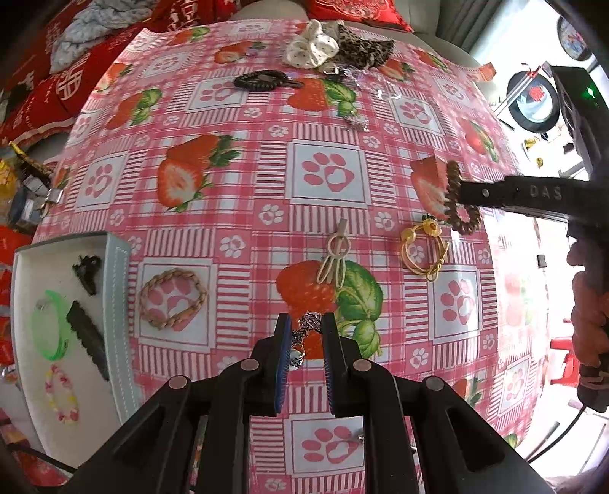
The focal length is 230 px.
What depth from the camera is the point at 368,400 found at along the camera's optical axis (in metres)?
0.062

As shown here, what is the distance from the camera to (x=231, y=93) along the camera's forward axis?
0.708ft

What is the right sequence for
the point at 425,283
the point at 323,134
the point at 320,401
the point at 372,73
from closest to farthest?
the point at 320,401 → the point at 425,283 → the point at 323,134 → the point at 372,73

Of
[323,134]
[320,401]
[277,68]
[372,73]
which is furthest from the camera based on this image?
[372,73]

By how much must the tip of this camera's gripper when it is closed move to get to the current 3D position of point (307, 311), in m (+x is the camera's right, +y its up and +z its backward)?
(0.001, -0.004, -0.044)

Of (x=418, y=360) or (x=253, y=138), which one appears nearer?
(x=418, y=360)

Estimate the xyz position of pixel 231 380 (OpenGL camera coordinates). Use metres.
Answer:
(-0.025, -0.039, -0.067)

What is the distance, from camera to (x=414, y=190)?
0.212 metres

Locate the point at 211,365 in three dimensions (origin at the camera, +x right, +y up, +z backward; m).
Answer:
(-0.073, -0.081, -0.156)

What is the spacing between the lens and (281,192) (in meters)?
0.194

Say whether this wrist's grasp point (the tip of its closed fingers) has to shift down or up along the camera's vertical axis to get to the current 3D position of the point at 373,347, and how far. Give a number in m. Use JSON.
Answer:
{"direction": "down", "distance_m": 0.035}

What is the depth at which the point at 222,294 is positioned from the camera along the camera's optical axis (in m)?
0.169

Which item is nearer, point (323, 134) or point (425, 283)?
point (425, 283)

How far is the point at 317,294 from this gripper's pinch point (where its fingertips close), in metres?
0.049

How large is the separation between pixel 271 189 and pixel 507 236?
0.292 meters

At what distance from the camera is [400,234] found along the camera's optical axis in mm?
199

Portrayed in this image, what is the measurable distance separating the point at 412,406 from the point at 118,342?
0.195 meters

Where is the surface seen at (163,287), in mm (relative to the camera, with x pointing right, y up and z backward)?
(-116, -23, -163)

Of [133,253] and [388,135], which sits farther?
[388,135]

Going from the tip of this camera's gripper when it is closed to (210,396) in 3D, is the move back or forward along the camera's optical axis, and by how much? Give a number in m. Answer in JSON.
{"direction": "back", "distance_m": 0.067}

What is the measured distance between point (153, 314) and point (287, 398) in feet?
0.414

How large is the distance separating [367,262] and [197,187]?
6.38 inches

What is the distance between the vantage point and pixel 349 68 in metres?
0.241

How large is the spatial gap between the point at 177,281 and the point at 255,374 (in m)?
0.128

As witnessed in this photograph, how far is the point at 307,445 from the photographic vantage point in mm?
150

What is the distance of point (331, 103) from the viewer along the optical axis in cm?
22.8

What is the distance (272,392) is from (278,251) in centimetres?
12.4
